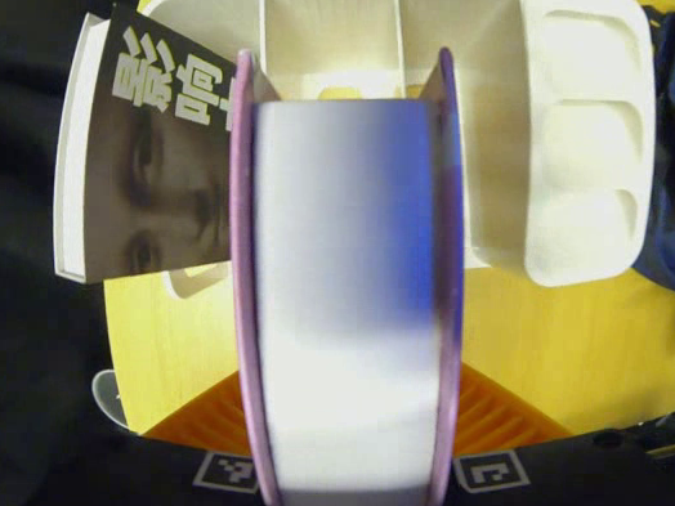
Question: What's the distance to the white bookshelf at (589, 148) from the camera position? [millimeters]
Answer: 236 mm

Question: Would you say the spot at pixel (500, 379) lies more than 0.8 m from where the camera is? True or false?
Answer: False

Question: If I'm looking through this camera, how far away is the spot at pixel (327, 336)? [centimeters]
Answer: 7.5 cm

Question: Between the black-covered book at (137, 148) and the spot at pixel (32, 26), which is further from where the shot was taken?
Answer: The spot at pixel (32, 26)

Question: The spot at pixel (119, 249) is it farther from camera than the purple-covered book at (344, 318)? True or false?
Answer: True

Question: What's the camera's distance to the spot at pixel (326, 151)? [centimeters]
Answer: 7.2 cm

